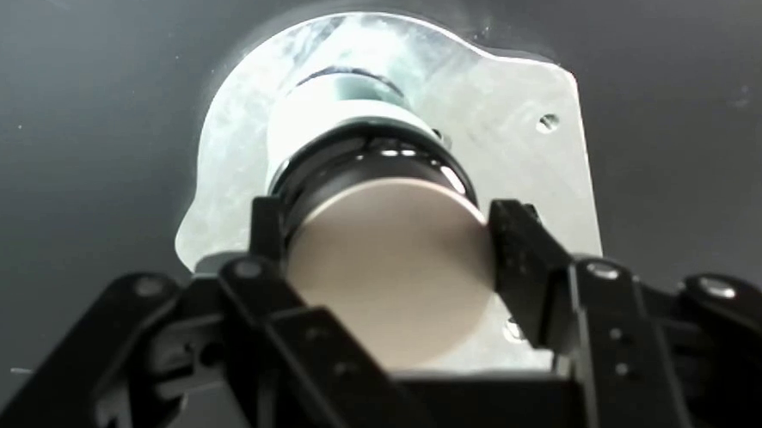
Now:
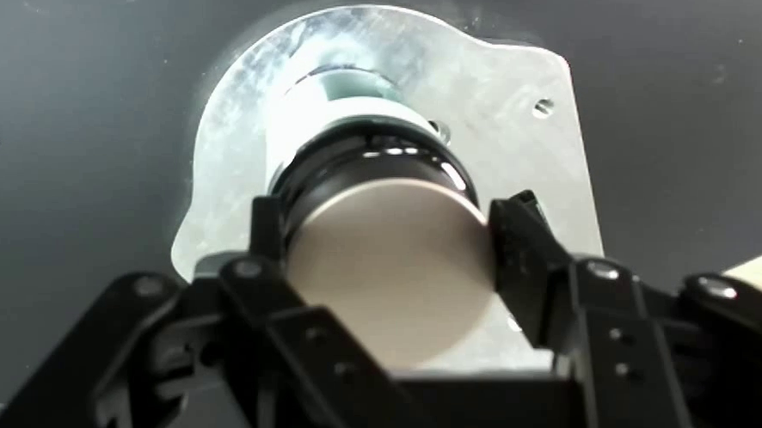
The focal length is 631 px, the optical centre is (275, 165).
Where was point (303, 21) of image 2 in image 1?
[308, 26]
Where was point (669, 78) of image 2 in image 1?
[688, 97]
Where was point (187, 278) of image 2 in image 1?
[190, 274]
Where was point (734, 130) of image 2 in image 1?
[756, 153]
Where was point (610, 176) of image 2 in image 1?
[620, 193]
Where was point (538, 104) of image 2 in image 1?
[543, 119]
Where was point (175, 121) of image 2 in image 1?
[184, 115]
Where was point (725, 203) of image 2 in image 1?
[742, 228]
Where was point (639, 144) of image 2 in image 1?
[652, 163]
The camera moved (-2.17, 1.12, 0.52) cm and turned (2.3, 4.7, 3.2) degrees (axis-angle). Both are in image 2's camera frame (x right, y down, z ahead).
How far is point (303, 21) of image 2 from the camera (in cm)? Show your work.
In image 1: (308, 26)
Lens distortion: small
With the camera's turn undone = (308, 26) rotated by (-2.3, -4.7, -3.2) degrees = (249, 52)
Parallax in x = 249 - 303 = -54 px
Pixels from centre = 249 - 275 = -26 px
Depth = (focal length * move right - pixels from centre * move ahead) / parallax = (631 * (-2.17) - (-26) * 0.52) / (-54) = (-1369.27 - (-13.52)) / (-54) = -1355.75 / (-54) = 25.1 cm
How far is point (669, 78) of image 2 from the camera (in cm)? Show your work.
In image 1: (688, 97)
Lens distortion: small
With the camera's turn undone = (688, 97) rotated by (-2.3, -4.7, -3.2) degrees = (613, 105)
Parallax in x = 613 - 669 = -56 px
Pixels from centre = 613 - 275 = 338 px
Depth = (focal length * move right - pixels from centre * move ahead) / parallax = (631 * (-2.17) - 338 * 0.52) / (-56) = (-1369.27 - 175.76) / (-56) = -1545.03 / (-56) = 27.6 cm
